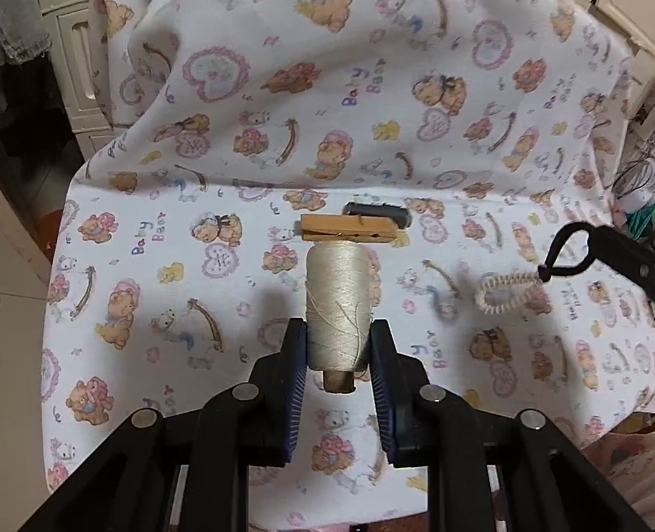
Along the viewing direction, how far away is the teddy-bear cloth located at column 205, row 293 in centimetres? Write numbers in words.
Twenty-one centimetres
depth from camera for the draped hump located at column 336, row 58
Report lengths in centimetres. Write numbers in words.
Sixteen centimetres
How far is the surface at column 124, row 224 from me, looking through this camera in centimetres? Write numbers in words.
Twenty-two centimetres
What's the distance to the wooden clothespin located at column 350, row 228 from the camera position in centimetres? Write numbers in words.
Twenty-three centimetres
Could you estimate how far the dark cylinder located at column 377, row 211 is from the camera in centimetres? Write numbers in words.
Twenty-five centimetres
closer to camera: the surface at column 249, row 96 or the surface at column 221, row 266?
The surface at column 249, row 96
